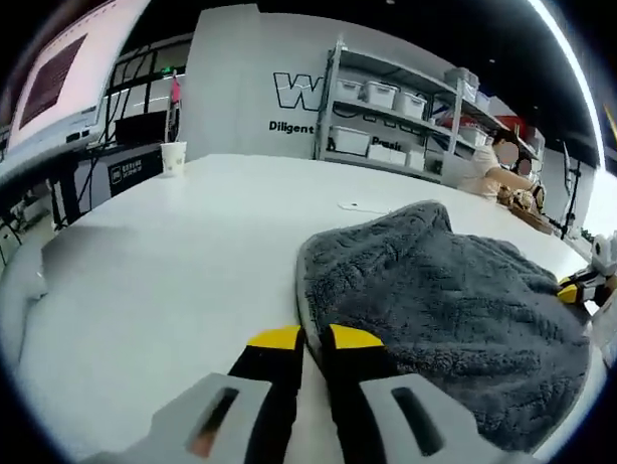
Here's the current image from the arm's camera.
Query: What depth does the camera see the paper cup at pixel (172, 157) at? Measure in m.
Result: The depth of the paper cup at pixel (172, 157) is 0.409 m.
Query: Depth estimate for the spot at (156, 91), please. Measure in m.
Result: In camera coordinates, the spot at (156, 91) has a depth of 2.094 m.
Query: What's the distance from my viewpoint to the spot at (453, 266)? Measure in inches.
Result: In camera coordinates, the spot at (453, 266) has a depth of 7.4 in.
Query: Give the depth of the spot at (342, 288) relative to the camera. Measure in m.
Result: Along the camera's viewing axis, the spot at (342, 288) is 0.154 m out.
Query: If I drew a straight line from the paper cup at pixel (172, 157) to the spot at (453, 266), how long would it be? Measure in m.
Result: Measured in 3D, the distance from the paper cup at pixel (172, 157) to the spot at (453, 266) is 0.570 m.
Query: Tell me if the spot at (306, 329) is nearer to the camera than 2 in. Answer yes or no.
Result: No
